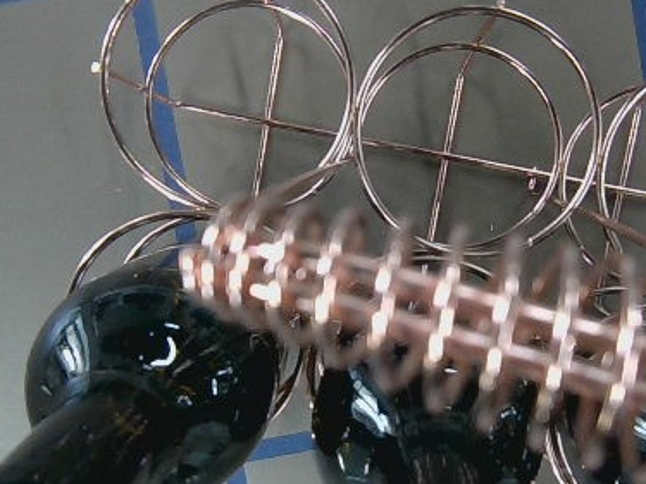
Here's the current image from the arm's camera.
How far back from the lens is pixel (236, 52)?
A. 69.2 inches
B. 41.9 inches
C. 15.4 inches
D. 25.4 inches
C
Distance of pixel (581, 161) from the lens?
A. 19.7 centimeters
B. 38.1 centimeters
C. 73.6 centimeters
B
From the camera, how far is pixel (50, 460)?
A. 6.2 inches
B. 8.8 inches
A
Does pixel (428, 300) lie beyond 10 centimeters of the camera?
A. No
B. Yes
A
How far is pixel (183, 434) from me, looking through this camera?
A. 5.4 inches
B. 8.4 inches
B
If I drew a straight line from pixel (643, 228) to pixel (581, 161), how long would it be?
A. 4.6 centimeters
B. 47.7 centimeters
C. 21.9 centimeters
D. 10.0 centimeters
A
